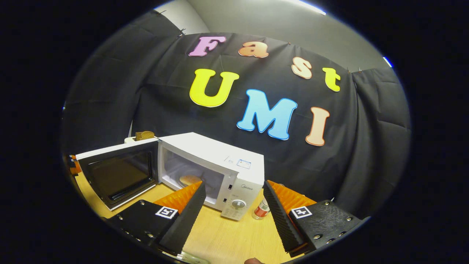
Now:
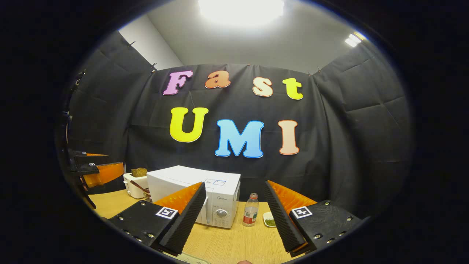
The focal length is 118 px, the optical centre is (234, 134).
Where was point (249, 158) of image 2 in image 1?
[273, 138]
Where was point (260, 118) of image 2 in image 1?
[294, 98]
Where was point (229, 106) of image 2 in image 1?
[262, 77]
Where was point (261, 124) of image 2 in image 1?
[294, 105]
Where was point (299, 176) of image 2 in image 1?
[316, 171]
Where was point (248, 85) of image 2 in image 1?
[287, 62]
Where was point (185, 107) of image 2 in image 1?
[212, 69]
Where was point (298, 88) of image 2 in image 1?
[337, 80]
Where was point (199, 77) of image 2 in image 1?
[233, 43]
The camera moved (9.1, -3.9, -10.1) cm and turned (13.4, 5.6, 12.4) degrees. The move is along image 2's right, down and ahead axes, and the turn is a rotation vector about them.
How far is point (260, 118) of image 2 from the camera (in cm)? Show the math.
Same point in image 1: (294, 98)
Lens distortion: too large to triangulate
Depth by eye ≈ 88.0 cm
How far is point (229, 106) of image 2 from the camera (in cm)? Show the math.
Same point in image 1: (262, 77)
Lens distortion: too large to triangulate
Depth by eye ≈ 92.0 cm
